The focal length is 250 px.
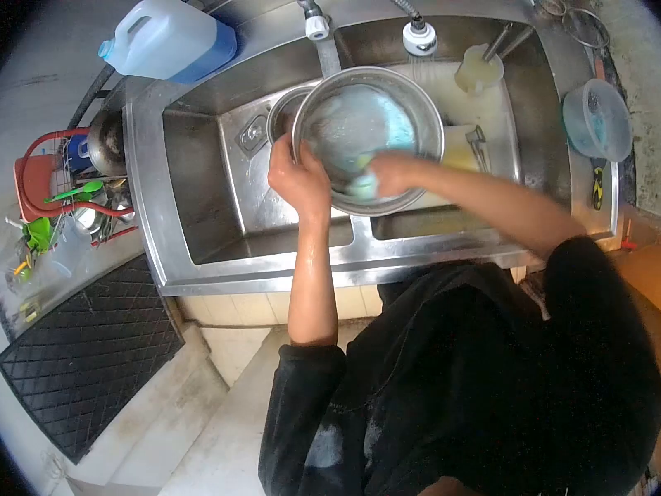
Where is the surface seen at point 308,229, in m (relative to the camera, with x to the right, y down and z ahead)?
(-0.031, -0.026, 0.358)

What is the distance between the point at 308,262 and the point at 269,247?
59.4 cm

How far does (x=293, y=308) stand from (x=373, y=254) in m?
0.231

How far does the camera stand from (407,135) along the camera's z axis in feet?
1.479

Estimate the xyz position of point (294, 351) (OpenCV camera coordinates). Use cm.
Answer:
(-5.5, 15.5, 35.6)

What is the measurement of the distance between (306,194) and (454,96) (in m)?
0.674

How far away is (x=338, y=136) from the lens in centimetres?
45.6

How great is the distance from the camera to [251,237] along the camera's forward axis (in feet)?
3.087

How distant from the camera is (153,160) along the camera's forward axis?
0.614 meters

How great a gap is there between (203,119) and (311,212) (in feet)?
2.255

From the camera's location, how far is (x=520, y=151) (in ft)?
1.954

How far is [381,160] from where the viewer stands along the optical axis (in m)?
0.395

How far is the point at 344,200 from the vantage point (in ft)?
1.328

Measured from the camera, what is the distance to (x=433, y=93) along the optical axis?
0.669 metres

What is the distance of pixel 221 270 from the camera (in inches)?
26.40

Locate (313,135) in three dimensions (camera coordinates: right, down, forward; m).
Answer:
(-0.034, -0.215, 0.450)
